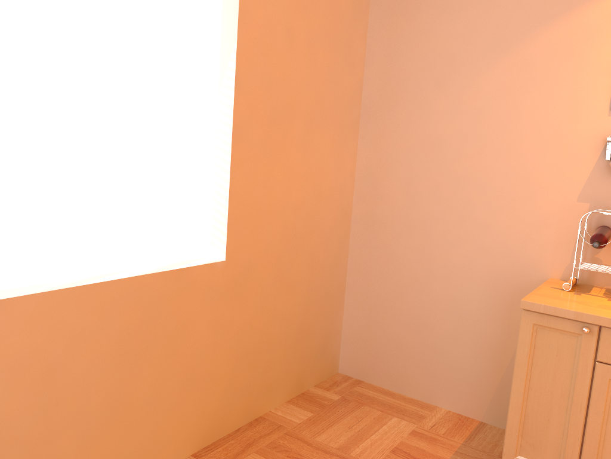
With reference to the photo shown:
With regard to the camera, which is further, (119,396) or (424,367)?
(424,367)

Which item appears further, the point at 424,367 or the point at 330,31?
the point at 424,367

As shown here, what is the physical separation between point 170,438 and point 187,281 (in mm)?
703

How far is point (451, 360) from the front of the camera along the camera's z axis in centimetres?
305

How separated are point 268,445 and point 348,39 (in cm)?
224

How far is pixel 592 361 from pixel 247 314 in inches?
60.3

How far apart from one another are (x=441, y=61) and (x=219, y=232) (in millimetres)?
1584

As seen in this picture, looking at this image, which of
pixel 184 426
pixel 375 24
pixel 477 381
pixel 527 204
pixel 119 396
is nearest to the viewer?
pixel 119 396

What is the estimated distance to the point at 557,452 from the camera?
7.23 feet

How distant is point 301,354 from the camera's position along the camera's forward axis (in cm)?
311

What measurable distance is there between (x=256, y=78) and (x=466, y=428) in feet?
7.04

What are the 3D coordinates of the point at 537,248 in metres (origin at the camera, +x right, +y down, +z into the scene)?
(1.20, 0.10, 2.74)

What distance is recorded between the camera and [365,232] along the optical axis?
10.9 feet

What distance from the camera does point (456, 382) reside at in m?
3.05

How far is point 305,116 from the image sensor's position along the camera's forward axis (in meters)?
2.82

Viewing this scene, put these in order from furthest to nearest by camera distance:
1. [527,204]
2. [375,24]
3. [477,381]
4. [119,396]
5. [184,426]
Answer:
[375,24]
[477,381]
[527,204]
[184,426]
[119,396]

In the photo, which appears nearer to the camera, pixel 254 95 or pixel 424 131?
pixel 254 95

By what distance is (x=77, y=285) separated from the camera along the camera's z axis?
1864mm

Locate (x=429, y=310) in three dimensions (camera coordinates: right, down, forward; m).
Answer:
(0.73, 0.48, 3.11)

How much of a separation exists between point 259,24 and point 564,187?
169 centimetres

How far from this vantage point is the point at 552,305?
2152mm

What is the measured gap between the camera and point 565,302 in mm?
2227

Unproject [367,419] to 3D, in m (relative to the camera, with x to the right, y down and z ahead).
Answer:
(0.34, 1.04, 2.90)
